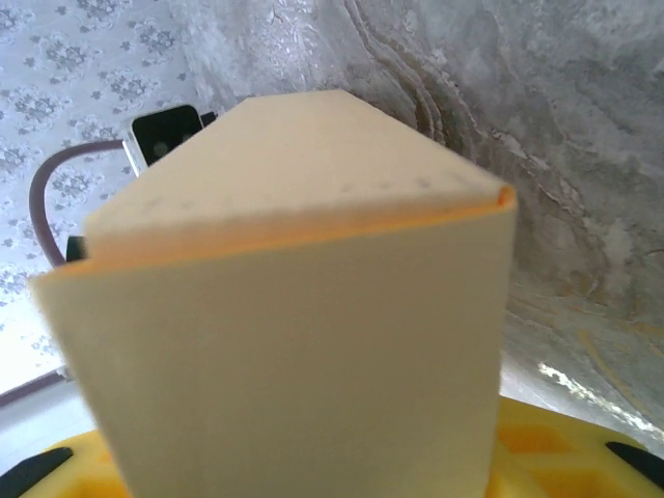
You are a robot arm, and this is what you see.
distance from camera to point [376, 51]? Close to 137 millimeters.
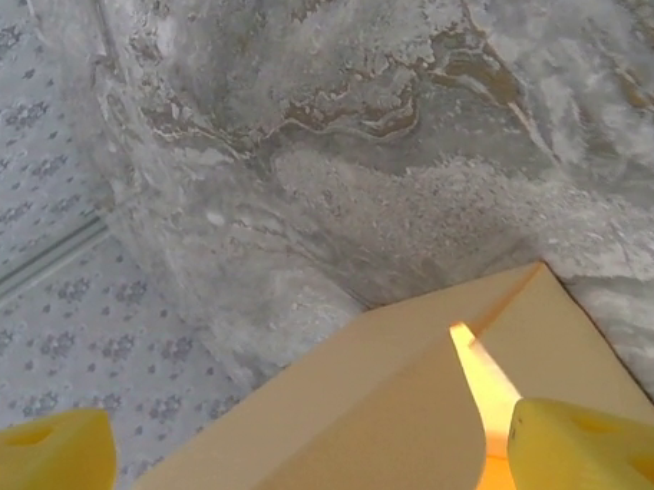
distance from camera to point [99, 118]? Close to 498 millimeters.
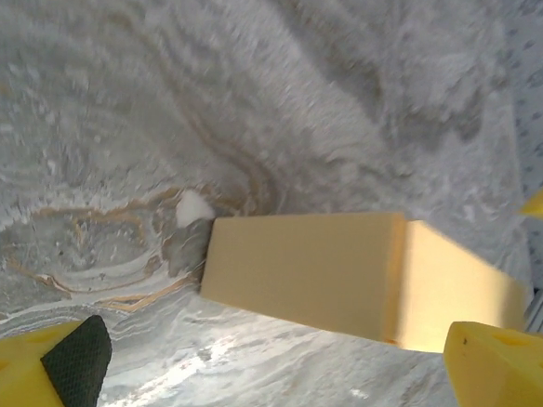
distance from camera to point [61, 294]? Close to 141 millimeters.
